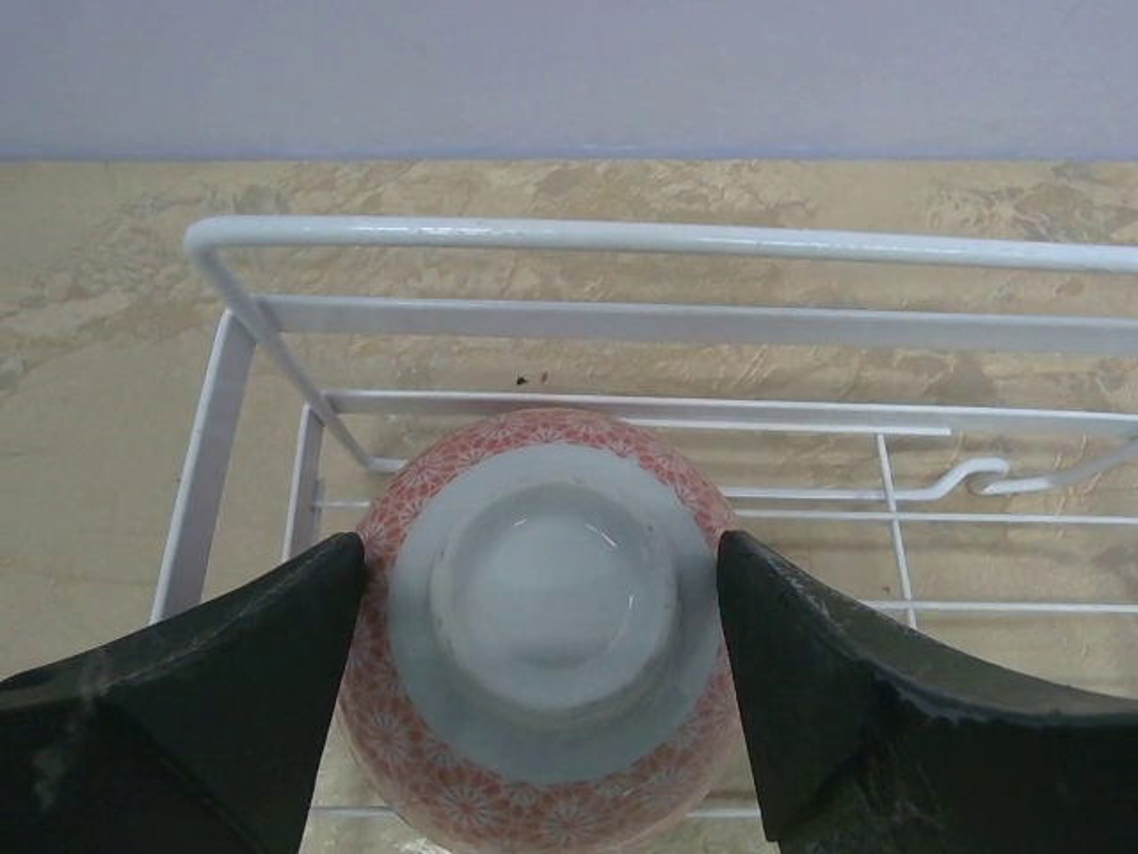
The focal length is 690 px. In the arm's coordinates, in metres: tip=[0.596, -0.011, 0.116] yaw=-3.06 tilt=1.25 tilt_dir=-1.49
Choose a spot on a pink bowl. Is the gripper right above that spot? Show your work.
Pink bowl: at (472, 808)
Spot straight below the gripper: (539, 549)
Offset right in the picture ≈ -0.010 m
Offset up in the picture ≈ -0.049 m
Picture right, in the arm's axes = (cos(yaw), sin(yaw)) = (cos(-3.06), sin(-3.06)) = (-0.997, -0.082)
Picture up, in the arm's axes = (-sin(yaw), cos(yaw)) = (0.082, -0.997)
Move = offset right * picture right + offset up * picture up = -0.010 * (-0.997, -0.082) + (-0.049) * (0.082, -0.997) = (0.006, 0.050) m
Target = tip + move = (0.596, -0.011) + (0.006, 0.050) = (0.602, 0.039) m
Length of the move = sqrt(0.006^2 + 0.050^2) = 0.050 m
Lined up (within 0.02 m)? 0.050 >= 0.02, so no
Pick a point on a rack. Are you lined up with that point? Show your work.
Rack: at (255, 321)
Spot straight below the gripper: (539, 549)
Offset right in the picture ≈ -0.061 m
Offset up in the picture ≈ 0.042 m
Picture right, in the arm's axes = (cos(yaw), sin(yaw)) = (cos(-3.06), sin(-3.06)) = (-0.997, -0.082)
Picture up, in the arm's axes = (-sin(yaw), cos(yaw)) = (0.082, -0.997)
Move = offset right * picture right + offset up * picture up = -0.061 * (-0.997, -0.082) + 0.042 * (0.082, -0.997) = (0.064, -0.037) m
Target = tip + move = (0.596, -0.011) + (0.064, -0.037) = (0.660, -0.048) m
Length of the move = sqrt(0.064^2 + (-0.037)^2) = 0.074 m
Lined up (within 0.02 m)? 0.074 >= 0.02, so no
